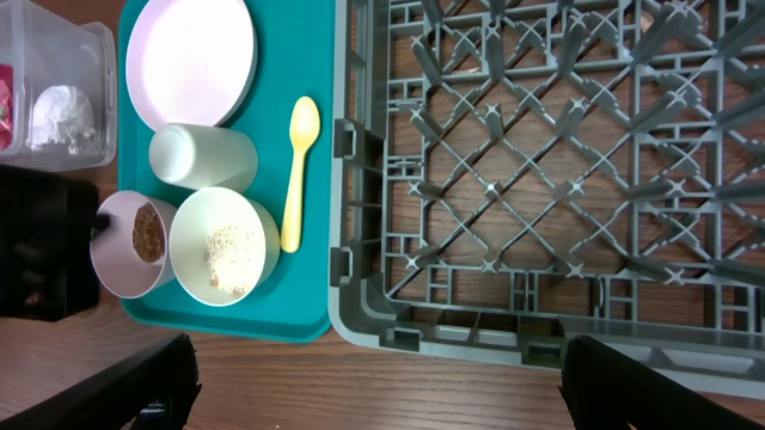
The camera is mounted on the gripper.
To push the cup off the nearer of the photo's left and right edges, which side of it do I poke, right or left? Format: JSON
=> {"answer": "right"}
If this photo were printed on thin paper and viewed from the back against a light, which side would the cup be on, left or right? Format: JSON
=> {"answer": "right"}
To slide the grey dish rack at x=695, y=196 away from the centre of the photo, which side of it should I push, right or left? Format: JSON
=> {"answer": "left"}
